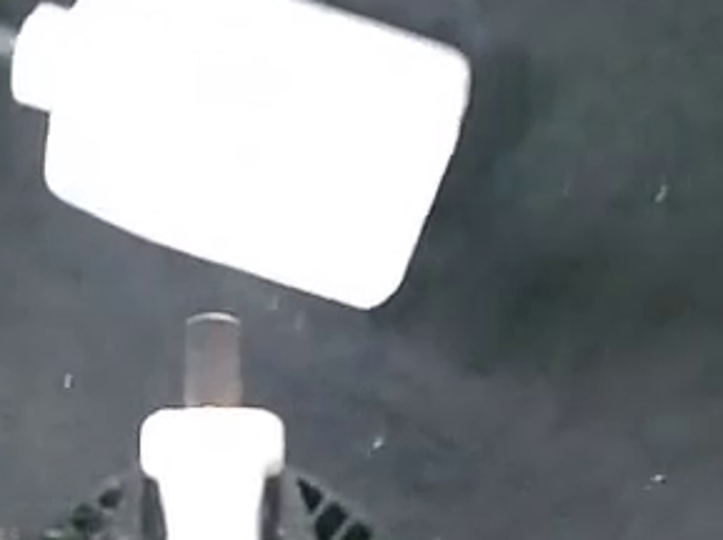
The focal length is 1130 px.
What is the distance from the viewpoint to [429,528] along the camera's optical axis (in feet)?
0.676

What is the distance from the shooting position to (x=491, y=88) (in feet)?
0.501

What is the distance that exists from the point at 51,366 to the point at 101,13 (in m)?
0.070

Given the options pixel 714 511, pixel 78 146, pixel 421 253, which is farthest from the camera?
pixel 714 511

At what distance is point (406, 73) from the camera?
14.3cm

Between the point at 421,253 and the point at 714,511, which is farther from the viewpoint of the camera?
the point at 714,511

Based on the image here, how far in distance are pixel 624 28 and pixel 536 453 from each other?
0.074 meters

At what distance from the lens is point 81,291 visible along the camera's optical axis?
0.589ft

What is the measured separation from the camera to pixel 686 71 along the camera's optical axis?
0.149m

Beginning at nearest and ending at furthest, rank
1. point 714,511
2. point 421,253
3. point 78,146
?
point 78,146 → point 421,253 → point 714,511

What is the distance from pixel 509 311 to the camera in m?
0.173

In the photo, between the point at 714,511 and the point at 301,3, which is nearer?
the point at 301,3

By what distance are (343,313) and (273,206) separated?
0.121 ft

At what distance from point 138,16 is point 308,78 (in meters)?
0.023

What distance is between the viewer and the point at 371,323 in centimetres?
17.8

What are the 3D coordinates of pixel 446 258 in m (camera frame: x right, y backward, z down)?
(0.012, -0.169, -0.002)

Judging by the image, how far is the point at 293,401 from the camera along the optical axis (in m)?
0.190

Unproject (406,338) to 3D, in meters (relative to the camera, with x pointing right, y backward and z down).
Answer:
(0.007, -0.179, 0.011)

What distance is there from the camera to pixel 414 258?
0.170 metres

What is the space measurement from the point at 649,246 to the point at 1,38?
94 millimetres

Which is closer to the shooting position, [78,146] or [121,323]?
[78,146]

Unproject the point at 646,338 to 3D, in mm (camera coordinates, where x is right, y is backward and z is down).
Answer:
(42, -173, 10)

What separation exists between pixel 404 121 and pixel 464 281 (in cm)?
3.7
